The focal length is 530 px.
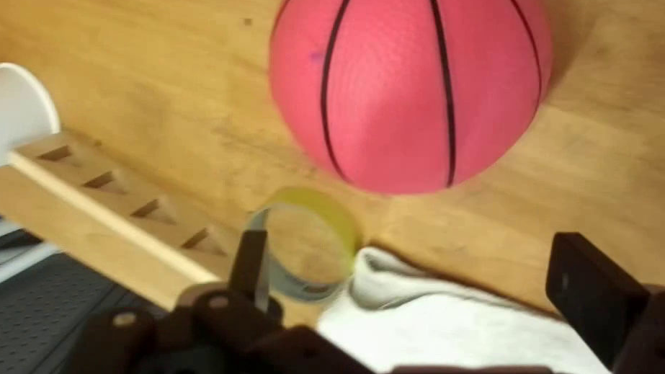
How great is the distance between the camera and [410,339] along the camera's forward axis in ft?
1.204

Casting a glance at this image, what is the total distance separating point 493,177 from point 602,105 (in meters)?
0.067

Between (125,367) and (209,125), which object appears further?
(209,125)

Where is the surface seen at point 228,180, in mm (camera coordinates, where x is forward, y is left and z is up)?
(395, 79, 5)

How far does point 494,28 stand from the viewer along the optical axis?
0.190m

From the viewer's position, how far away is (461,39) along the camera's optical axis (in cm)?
18.7

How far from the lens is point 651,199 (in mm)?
275

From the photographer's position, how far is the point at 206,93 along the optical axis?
368 mm

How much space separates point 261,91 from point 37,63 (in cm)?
22.0

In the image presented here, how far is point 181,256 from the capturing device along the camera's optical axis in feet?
1.229

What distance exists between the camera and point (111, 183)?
16.87 inches

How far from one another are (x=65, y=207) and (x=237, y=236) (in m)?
0.203

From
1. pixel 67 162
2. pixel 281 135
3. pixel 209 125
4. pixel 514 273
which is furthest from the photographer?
pixel 67 162

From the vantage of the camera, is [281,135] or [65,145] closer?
[281,135]

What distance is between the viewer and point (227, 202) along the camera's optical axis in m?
0.404

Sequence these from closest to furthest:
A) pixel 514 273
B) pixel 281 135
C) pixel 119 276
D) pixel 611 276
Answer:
pixel 611 276 → pixel 514 273 → pixel 281 135 → pixel 119 276

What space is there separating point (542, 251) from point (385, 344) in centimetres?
13.1

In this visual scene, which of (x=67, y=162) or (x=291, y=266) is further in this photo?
(x=67, y=162)

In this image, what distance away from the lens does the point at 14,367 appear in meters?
1.027

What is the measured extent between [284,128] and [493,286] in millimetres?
168

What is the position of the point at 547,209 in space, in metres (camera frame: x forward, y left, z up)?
(0.300, -0.119, -0.012)

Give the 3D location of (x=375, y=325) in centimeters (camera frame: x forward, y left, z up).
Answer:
(36.4, -2.9, -9.5)

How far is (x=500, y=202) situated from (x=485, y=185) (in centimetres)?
1.3
